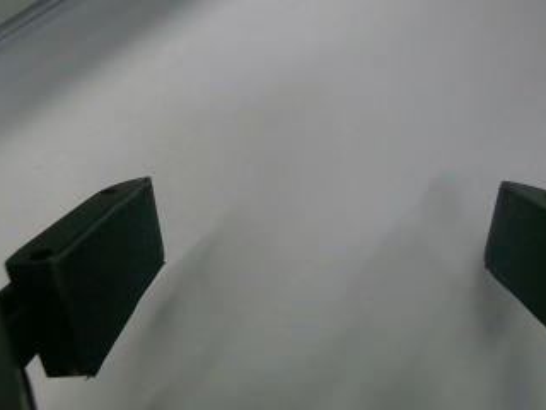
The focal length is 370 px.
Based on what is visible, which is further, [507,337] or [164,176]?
[164,176]

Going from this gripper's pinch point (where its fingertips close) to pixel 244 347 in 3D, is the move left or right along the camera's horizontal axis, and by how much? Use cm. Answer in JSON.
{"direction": "left", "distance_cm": 2.6}

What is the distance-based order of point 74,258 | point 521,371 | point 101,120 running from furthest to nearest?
point 101,120, point 521,371, point 74,258

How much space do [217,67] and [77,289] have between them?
4.19 inches

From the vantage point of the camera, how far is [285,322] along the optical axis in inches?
4.23

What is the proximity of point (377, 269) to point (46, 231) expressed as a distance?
0.278 ft

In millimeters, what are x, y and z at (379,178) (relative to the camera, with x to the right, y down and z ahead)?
(36, -9, 122)

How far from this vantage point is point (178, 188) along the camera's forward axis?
0.418 ft

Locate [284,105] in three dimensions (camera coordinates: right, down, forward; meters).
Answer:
(0.004, -0.037, 0.137)

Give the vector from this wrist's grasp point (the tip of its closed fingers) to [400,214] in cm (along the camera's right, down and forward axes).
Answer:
(2.3, 0.1, 0.6)

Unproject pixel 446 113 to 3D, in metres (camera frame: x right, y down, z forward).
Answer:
(0.063, -0.033, 0.130)

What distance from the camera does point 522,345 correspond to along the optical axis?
0.10m

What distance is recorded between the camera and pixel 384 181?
0.399ft

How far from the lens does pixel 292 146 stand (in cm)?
13.0

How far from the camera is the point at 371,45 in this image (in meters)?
0.14

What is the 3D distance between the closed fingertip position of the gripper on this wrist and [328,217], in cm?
0.8

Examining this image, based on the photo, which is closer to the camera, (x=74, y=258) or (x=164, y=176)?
(x=74, y=258)

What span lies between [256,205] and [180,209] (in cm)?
2.5

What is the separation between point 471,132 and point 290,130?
64 mm

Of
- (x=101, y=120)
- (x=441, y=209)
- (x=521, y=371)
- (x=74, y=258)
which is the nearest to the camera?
(x=74, y=258)

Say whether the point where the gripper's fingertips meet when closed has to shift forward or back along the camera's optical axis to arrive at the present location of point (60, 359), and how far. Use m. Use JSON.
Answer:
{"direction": "back", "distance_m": 0.044}

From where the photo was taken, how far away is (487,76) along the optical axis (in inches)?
5.30

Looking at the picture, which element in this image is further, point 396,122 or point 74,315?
point 396,122

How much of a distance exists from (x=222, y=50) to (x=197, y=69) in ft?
0.04

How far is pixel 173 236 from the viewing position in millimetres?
121

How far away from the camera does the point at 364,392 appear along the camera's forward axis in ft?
0.32

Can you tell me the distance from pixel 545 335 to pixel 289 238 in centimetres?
7.8
